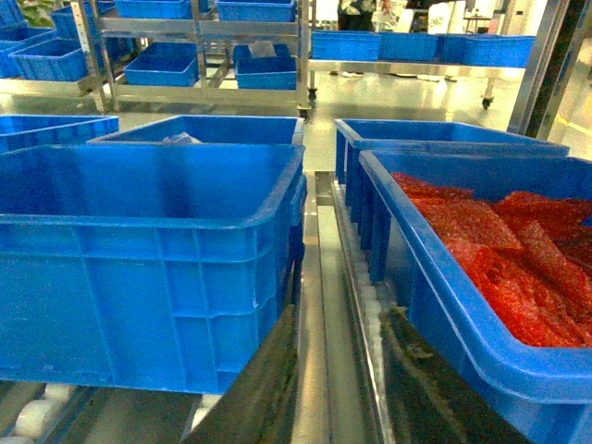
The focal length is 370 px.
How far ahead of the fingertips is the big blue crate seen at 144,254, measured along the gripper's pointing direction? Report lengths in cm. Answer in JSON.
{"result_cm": 14.7}
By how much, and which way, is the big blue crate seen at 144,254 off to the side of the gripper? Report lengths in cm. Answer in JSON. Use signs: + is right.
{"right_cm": -12.7}
